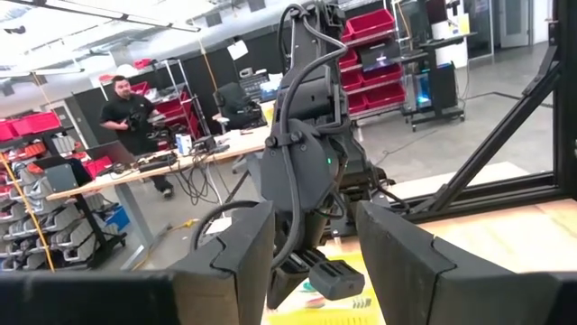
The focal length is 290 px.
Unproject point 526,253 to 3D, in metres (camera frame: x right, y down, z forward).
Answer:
(0.343, 0.128, 0.420)

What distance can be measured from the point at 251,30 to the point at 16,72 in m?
3.638

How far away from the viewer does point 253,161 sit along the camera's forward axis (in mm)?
2300

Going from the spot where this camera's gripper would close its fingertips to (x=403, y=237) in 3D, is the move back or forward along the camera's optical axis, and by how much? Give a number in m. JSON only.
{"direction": "back", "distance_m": 0.035}

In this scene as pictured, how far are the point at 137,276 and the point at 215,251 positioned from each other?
33mm

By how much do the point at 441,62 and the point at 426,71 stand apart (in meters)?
0.228

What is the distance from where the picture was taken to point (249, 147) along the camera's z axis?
6.114 ft

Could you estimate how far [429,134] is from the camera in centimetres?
337.1

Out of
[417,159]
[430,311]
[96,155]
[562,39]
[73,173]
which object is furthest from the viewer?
[417,159]

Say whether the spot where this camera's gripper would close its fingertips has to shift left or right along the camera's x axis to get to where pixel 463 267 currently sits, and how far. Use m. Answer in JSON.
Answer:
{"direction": "right", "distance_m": 0.025}

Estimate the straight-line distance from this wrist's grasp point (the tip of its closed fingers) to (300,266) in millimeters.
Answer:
228

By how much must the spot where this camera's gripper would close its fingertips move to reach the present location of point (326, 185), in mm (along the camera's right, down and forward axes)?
(19, -2, 129)

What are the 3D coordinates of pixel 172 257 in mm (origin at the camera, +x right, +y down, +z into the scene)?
(-988, 774, 2427)

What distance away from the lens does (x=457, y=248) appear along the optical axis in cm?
6.8

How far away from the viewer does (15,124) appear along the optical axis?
217.9cm

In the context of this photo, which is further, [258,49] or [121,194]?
[258,49]

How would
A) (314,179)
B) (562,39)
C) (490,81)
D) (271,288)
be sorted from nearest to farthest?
(314,179), (271,288), (562,39), (490,81)

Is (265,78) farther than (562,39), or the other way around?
(265,78)

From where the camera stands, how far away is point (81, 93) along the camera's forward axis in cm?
468.4

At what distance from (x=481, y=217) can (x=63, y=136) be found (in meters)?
2.944

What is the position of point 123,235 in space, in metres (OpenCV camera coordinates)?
(-1.657, 0.692, 2.861)

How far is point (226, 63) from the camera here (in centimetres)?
457.9

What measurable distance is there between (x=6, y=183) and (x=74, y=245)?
2.310 feet

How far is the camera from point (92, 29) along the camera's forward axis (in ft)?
14.555

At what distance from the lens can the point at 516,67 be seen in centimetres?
445.0

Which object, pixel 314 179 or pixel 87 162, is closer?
pixel 314 179

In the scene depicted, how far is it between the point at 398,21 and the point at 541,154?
2396 mm
